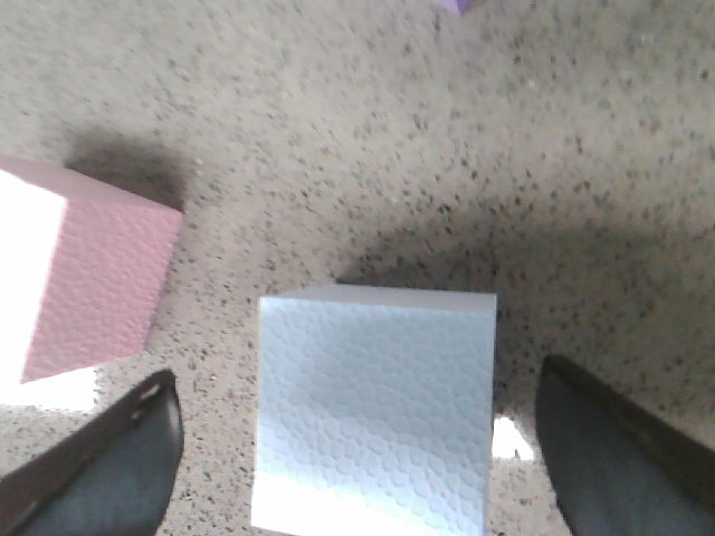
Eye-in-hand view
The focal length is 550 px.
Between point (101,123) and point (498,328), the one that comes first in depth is point (498,328).
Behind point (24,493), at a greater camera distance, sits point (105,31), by 15.5 centimeters.
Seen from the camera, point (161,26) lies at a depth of 22.1 centimeters.
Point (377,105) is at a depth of 19.7 centimeters.
